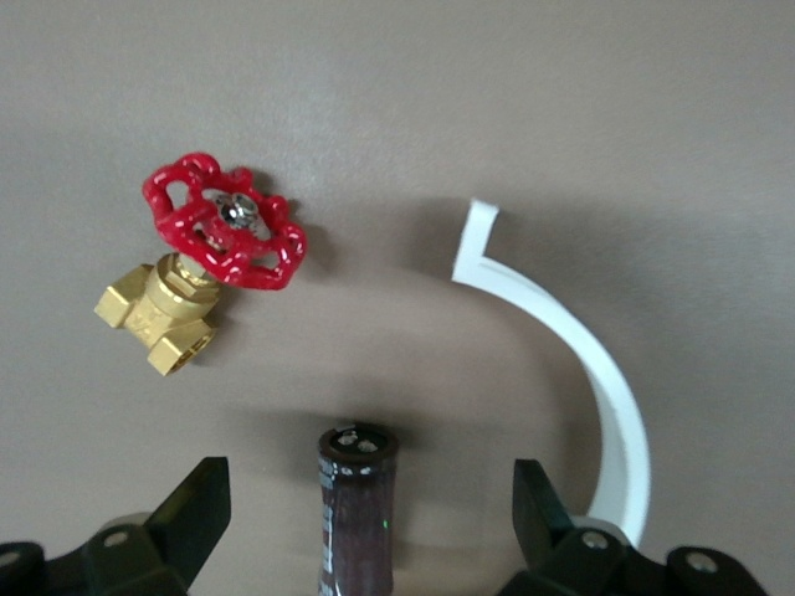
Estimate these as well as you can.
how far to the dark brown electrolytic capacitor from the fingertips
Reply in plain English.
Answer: Straight-line range from the fingertips to the dark brown electrolytic capacitor: 13 millimetres.
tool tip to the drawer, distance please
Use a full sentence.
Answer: This photo doesn't show any drawer.
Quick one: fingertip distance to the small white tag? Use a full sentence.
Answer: This image doesn't seem to have a small white tag in it.
